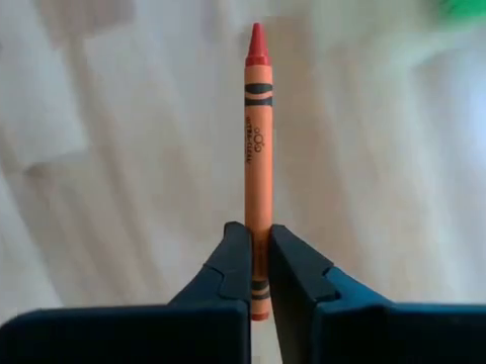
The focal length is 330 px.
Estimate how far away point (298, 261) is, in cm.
7.7
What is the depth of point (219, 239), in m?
0.174
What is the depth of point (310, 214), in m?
0.179
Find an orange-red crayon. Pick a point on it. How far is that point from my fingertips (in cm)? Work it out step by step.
Where the fingertips would meet: pixel (266, 237), depth ≈ 10.9 cm
Orange-red crayon: pixel (258, 87), depth ≈ 9.3 cm
Forward = object depth − fingertip depth = 9.3 − 10.9 = -1.6 cm
Right of the fingertips ≈ -0.4 cm
Down from the fingertips ≈ -4.5 cm
Straight-line distance = √(forward² + right² + down²) = √((-1.6)² + (-0.4)² + (-4.5)²) = 4.8 cm
